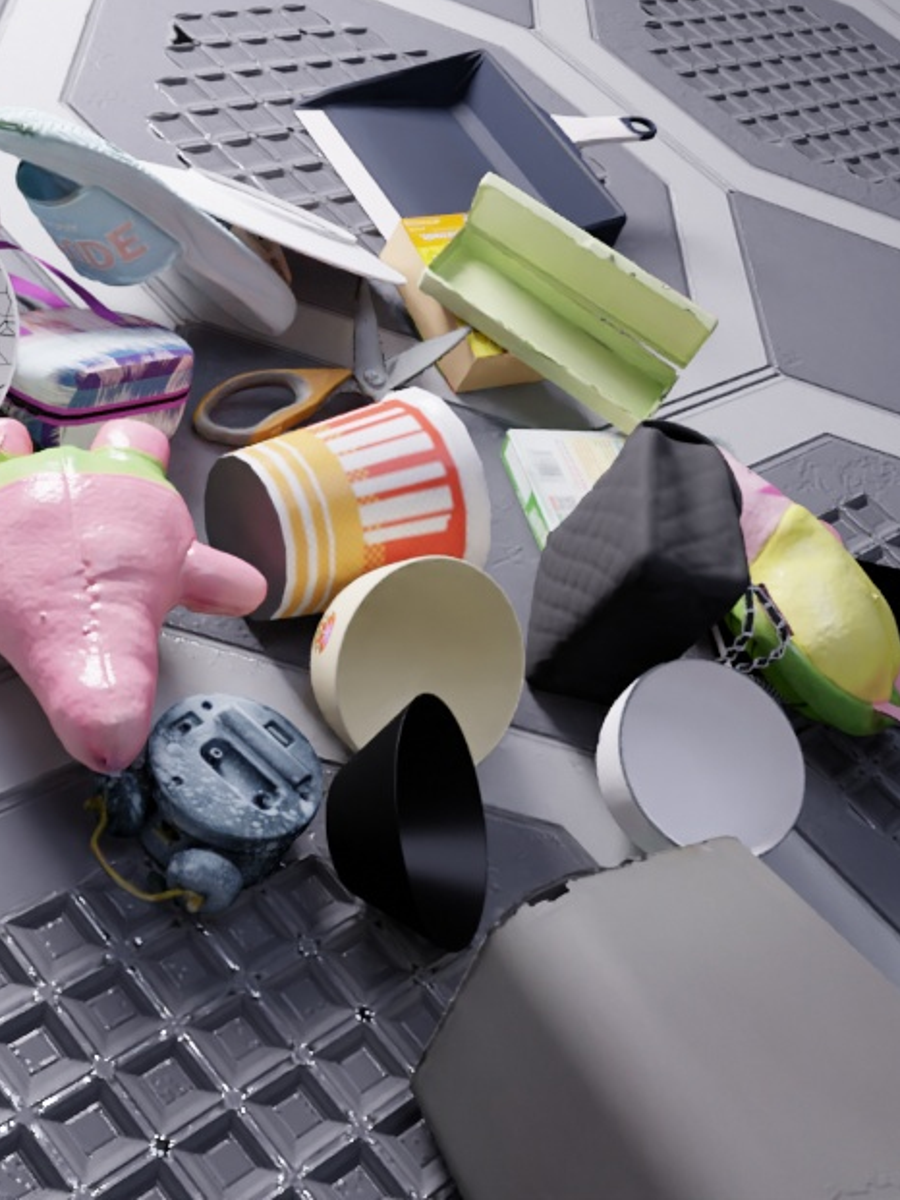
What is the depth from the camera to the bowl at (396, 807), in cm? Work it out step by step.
Edges: (420, 694), (449, 952)
True size across the line of sight ≈ 12.6 cm
Apparent size = √((449 - 420)² + (952 - 694)²) = 260 px
Focal length ≈ 1770 px
Depth = focal length · true size / apparent size = 1770 · 12.6 / 260 = 85.8 cm
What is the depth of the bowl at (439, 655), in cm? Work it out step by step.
Edges: (310, 659), (524, 659)
True size across the line of sight ≈ 11.4 cm
Apparent size = 524 - 310 = 214 px
Depth = focal length · true size / apparent size = 1770 · 11.4 / 214 = 94.3 cm
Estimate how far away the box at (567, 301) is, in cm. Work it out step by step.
Edges: (456, 233), (676, 382)
True size across the line of sight ≈ 18.0 cm
Apparent size = √((676 - 456)² + (382 - 233)²) = 266 px
Depth = focal length · true size / apparent size = 1770 · 18.0 / 266 = 119.8 cm
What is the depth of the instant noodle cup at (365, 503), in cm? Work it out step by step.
Edges: (209, 543), (483, 465)
True size across the line of sight ≈ 16.0 cm
Apparent size = √((483 - 209)² + (543 - 465)²) = 285 px
Depth = focal length · true size / apparent size = 1770 · 16.0 / 285 = 99.4 cm
